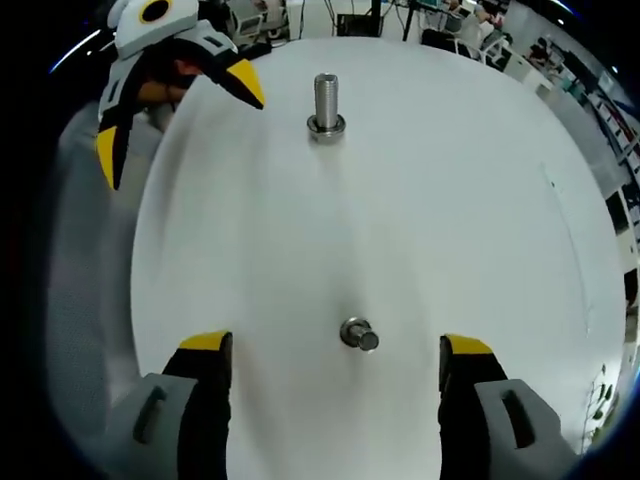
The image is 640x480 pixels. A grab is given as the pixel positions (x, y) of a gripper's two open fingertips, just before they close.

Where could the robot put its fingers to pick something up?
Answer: [[290, 107], [362, 109]]

